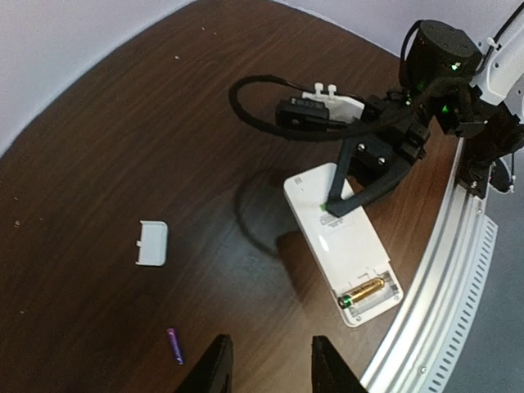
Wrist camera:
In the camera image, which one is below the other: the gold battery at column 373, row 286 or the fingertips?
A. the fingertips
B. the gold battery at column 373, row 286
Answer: A
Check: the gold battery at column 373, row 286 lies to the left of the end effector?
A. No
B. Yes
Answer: A
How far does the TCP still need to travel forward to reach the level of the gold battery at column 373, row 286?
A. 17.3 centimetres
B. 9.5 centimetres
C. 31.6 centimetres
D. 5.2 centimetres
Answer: B
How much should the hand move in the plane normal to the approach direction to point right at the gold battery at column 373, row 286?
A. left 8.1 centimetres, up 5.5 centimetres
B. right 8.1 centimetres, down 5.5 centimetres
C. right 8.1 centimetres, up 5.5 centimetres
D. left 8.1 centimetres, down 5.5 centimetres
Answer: B
